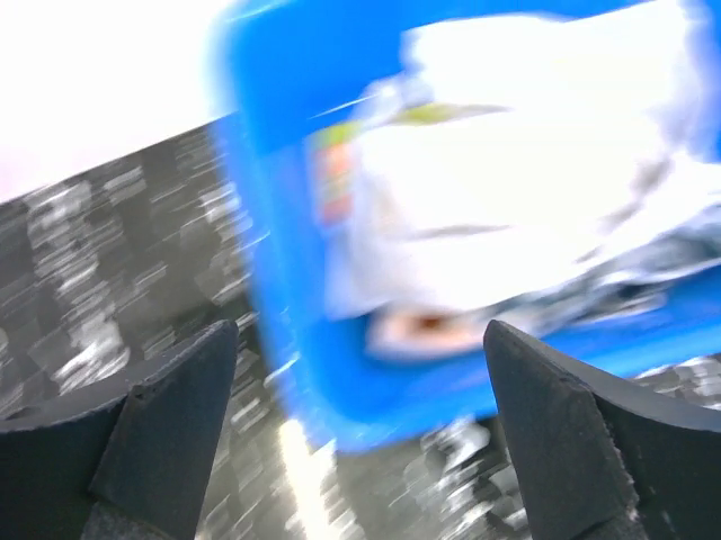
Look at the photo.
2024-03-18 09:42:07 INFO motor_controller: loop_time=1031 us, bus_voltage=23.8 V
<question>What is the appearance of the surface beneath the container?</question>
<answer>The surface is dark and covered with a pattern of lighter, whitish-grey marks.</answer>
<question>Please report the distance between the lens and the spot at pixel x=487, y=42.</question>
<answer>~0.352m</answer>
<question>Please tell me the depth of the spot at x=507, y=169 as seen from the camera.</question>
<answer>~0.314m</answer>
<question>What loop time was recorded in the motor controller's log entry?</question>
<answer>1031 us</answer>
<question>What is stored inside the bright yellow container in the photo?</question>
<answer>The container is blue rather than yellow, and it holds crumpled whitish material along with a few other blurry items.</answer>
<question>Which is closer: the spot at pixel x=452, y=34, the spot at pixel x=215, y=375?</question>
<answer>the spot at pixel x=215, y=375</answer>
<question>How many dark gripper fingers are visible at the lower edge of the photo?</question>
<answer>Two gripper fingers</answer>
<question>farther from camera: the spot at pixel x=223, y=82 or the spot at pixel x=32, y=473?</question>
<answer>the spot at pixel x=223, y=82</answer>
